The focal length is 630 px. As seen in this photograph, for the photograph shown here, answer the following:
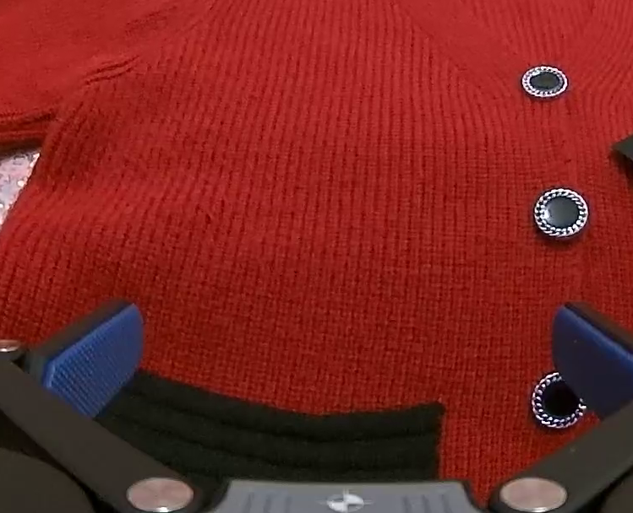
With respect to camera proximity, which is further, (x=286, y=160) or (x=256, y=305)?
(x=286, y=160)

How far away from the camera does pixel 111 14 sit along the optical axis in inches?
11.73

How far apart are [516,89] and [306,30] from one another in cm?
10.5

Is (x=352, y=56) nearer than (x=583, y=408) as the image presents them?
No

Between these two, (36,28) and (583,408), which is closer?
(583,408)

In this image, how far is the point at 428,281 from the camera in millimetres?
226

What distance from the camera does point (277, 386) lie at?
21.4 cm

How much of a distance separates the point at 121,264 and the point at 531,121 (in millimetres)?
179

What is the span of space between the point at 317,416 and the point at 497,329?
0.234 ft

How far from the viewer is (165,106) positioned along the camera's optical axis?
25.9cm

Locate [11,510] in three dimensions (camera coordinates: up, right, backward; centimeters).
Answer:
(-2.8, -3.2, -5.8)

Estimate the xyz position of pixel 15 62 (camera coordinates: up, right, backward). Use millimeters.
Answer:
(89, -148, -271)

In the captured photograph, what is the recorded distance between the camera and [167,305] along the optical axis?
215 mm

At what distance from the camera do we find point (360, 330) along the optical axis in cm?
22.0

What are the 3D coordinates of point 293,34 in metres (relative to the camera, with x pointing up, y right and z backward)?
(0.106, -0.012, -0.290)

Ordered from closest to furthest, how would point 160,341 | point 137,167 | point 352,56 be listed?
point 160,341, point 137,167, point 352,56

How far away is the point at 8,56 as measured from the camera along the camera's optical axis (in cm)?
27.4

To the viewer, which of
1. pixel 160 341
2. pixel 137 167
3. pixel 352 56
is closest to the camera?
pixel 160 341

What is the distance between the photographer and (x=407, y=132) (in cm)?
25.4

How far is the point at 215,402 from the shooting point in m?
0.208

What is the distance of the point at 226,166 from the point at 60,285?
82 mm

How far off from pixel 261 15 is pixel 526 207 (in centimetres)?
16.0

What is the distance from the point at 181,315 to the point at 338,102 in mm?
115
